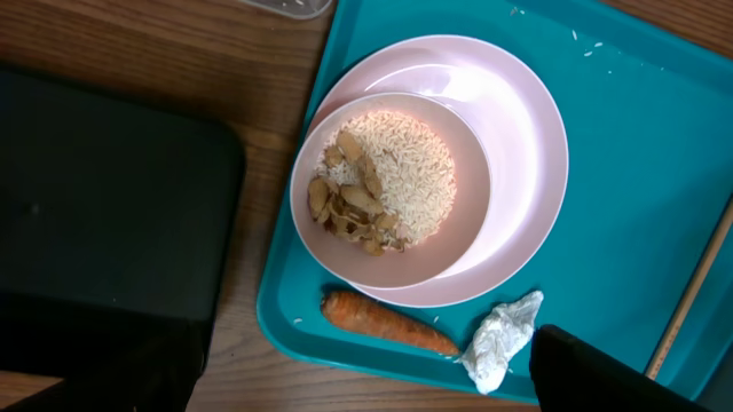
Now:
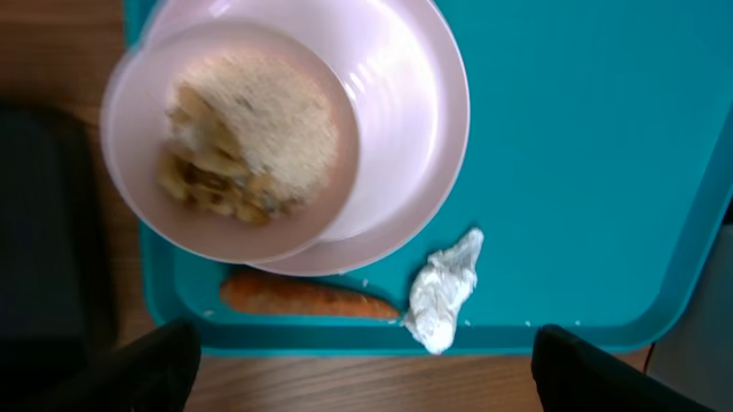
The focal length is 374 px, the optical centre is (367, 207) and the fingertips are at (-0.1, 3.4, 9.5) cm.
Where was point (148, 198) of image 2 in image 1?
[303, 218]
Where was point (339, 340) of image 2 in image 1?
[403, 366]
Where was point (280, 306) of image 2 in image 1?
[371, 327]
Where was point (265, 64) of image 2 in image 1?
[411, 125]
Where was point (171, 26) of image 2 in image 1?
[349, 82]
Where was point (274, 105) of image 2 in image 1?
[412, 160]
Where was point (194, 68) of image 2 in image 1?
[356, 117]
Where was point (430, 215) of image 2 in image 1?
[511, 274]
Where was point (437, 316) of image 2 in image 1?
[495, 360]
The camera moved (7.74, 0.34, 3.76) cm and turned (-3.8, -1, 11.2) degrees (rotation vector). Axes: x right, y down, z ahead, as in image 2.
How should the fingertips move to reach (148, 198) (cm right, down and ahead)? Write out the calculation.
Same point in image 1: (303, 218)
Lens distortion: small
Without the rotation = (303, 218) rotated by (3.8, 1, -11.2) degrees = (311, 205)
Disparity in x = 311 - 148 = 163 px
Pixels from centre = 311 - 367 = -56 px
Depth = (focal length * move right - pixels from centre * move ahead) / disparity = (374 * 7.74 - (-56) * 3.76) / 163 = (2894.76 - (-210.56)) / 163 = 3105.32 / 163 = 19.1 cm
Right of the camera ~ -11.4 cm
Down from the camera ~ -0.5 cm
Offset = (right, down, depth) - fingertips = (-11.4, -0.5, 19.1) - (-0.1, 3.4, 9.5) = (-11.3, -3.9, 9.6) cm
Between the fingers? no
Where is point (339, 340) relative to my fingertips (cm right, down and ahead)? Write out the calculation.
Same point in image 1: (403, 366)
Lens distortion: small
Without the rotation = (403, 366) rotated by (3.8, 1, -11.2) degrees = (436, 328)
Disparity in x = 436 - 339 = 97 px
Pixels from centre = 436 - 367 = 69 px
Depth = (focal length * move right - pixels from centre * move ahead) / disparity = (374 * 7.74 - 69 * 3.76) / 97 = (2894.76 - 259.44) / 97 = 2635.32 / 97 = 27.2 cm
Right of the camera = (x - centre x) * depth / focal length = (339 - 367) * 27.2 / 374 = -2.0 cm
Down from the camera = (y - centre y) * depth / focal length = (340 - 207) * 27.2 / 374 = 9.7 cm
Offset = (right, down, depth) - fingertips = (-2.0, 9.7, 27.2) - (-0.1, 3.4, 9.5) = (-1.9, 6.3, 17.7) cm
Between the fingers? no
